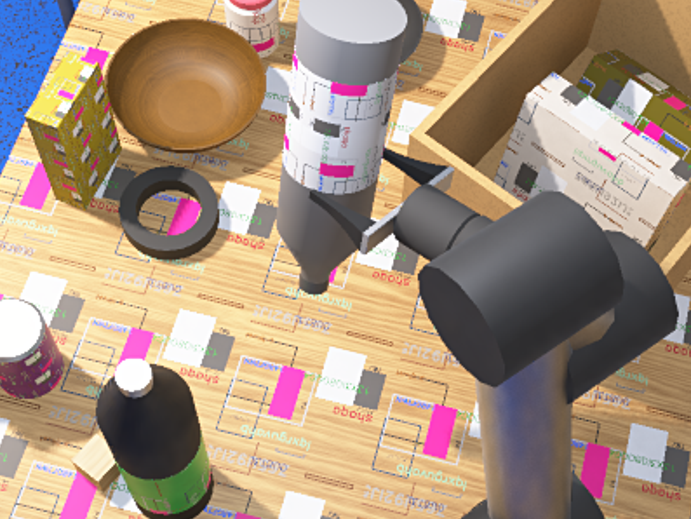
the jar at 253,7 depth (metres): 1.5
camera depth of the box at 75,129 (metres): 1.4
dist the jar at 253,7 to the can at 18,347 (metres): 0.5
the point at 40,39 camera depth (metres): 2.4
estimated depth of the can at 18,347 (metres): 1.3
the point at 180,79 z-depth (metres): 1.6
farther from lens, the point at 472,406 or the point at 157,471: point at 472,406
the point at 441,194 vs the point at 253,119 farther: point at 253,119
